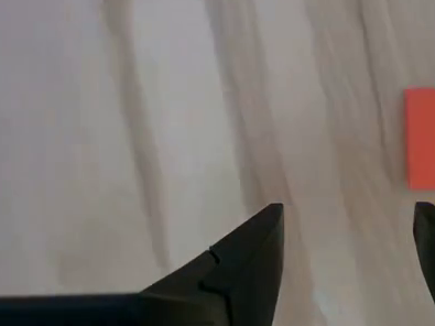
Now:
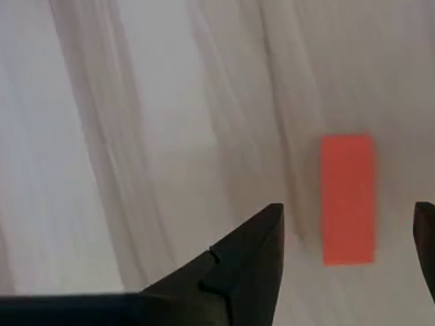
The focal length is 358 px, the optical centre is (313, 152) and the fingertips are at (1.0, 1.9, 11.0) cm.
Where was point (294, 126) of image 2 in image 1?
[384, 81]
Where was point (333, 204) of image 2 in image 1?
[416, 141]
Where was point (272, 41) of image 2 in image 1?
[366, 18]
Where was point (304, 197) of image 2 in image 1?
[391, 137]
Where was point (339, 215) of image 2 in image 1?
[421, 150]
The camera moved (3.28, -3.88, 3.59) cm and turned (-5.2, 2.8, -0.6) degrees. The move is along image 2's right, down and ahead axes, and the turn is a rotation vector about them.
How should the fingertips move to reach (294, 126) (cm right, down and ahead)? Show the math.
Match in image 1: (384, 81)
Lens distortion: small
With the camera's turn undone = (384, 81) rotated by (5.2, -2.8, 0.6) degrees = (368, 48)
Disparity in y = 48 - 126 = -78 px
Pixels from centre = 48 - 152 = -104 px
Depth = (focal length * move down - pixels from centre * move ahead) / disparity = (358 * (-3.88) - (-104) * 3.59) / (-78) = (-1389.04 - (-373.36)) / (-78) = -1015.68 / (-78) = 13.0 cm
Right of the camera = (x - centre x) * depth / focal length = (294 - 313) * 13.0 / 358 = -0.7 cm
Down from the camera = (y - centre y) * depth / focal length = (126 - 152) * 13.0 / 358 = -0.9 cm
Offset = (right, down, depth) - fingertips = (-0.7, -0.9, 13.0) - (1.0, 1.9, 11.0) = (-1.7, -2.8, 2.0) cm
Would closing now pinch that exact spot? no
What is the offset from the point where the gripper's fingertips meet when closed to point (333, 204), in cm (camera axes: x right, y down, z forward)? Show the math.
Match in image 1: (416, 141)
Lens distortion: small
With the camera's turn undone = (416, 141) rotated by (5.2, -2.8, 0.6) degrees = (398, 110)
Disparity in y = 110 - 204 = -94 px
Pixels from centre = 110 - 152 = -42 px
Depth = (focal length * move down - pixels from centre * move ahead) / disparity = (358 * (-3.88) - (-42) * 3.59) / (-94) = (-1389.04 - (-150.78)) / (-94) = -1238.26 / (-94) = 13.2 cm
Right of the camera = (x - centre x) * depth / focal length = (333 - 313) * 13.2 / 358 = 0.7 cm
Down from the camera = (y - centre y) * depth / focal length = (204 - 152) * 13.2 / 358 = 1.9 cm
Offset = (right, down, depth) - fingertips = (0.7, 1.9, 13.2) - (1.0, 1.9, 11.0) = (-0.3, 0.0, 2.2) cm
Would closing now pinch that exact spot? no
